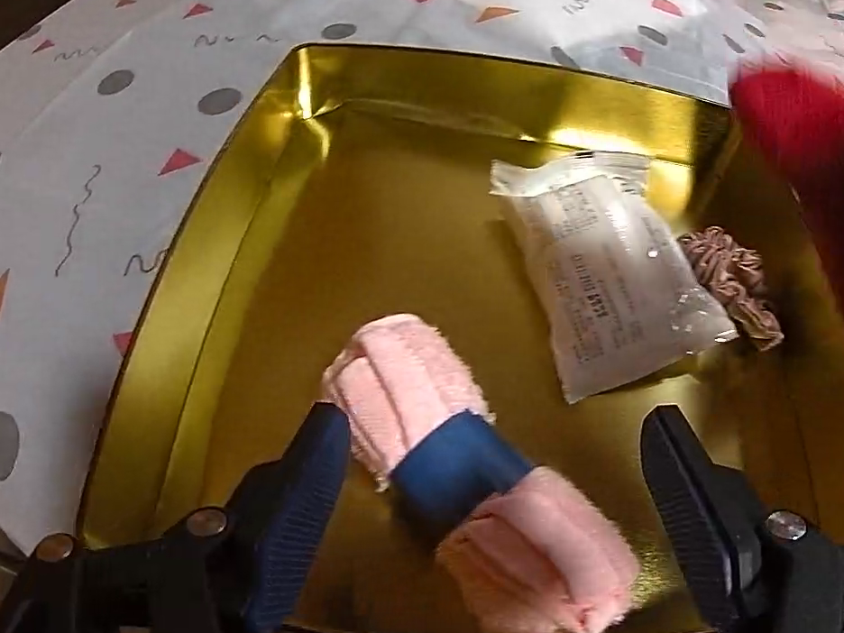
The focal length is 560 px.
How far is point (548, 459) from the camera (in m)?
0.204
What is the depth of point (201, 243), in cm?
20.4
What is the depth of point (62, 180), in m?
0.258
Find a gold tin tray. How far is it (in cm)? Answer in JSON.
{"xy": [344, 206], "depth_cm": 27.4}
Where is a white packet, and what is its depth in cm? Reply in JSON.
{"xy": [625, 304], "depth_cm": 22.3}
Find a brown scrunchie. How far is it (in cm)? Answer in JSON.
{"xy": [730, 271], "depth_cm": 24.9}
